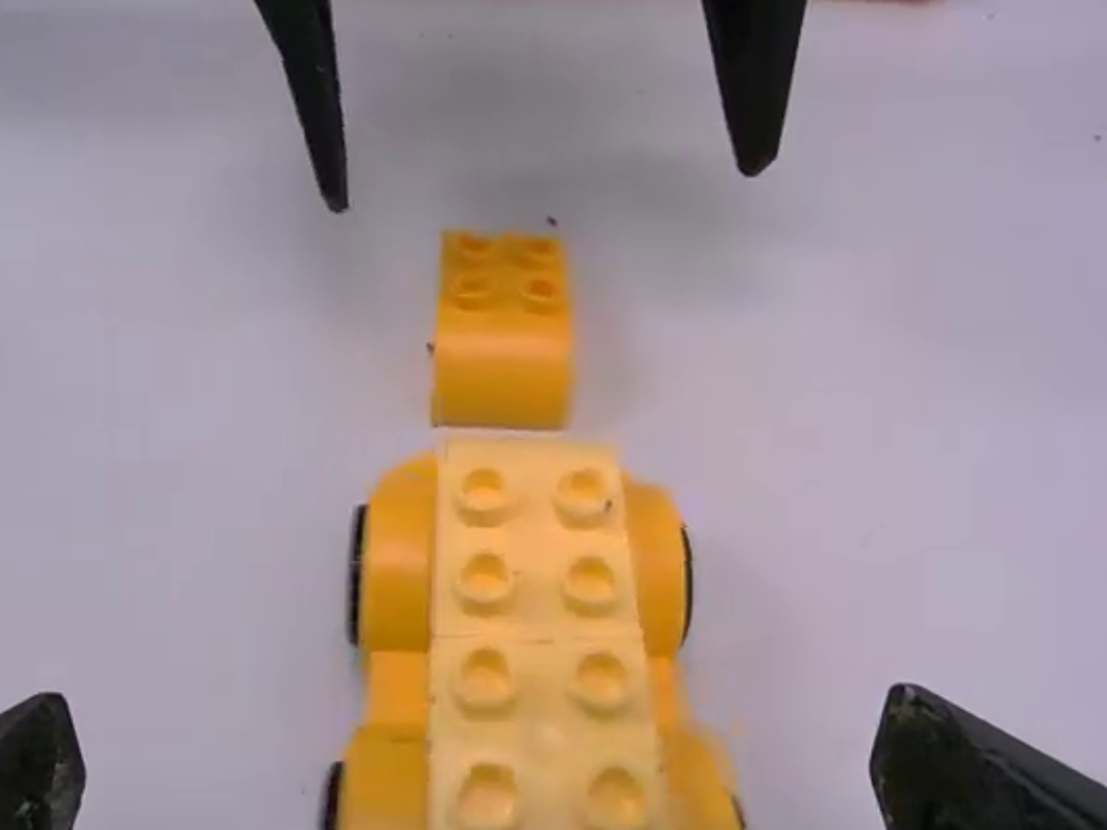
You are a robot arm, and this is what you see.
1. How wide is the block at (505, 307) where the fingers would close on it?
1.2 inches
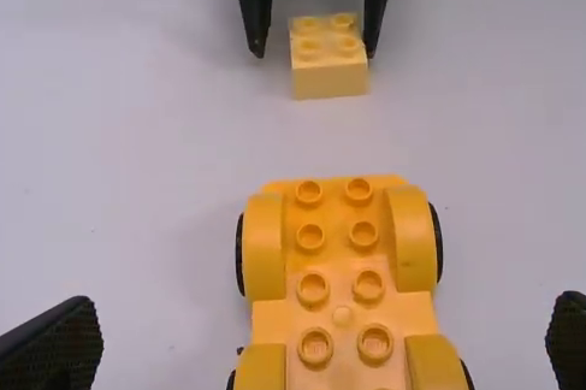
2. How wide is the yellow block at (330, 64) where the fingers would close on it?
1.2 inches
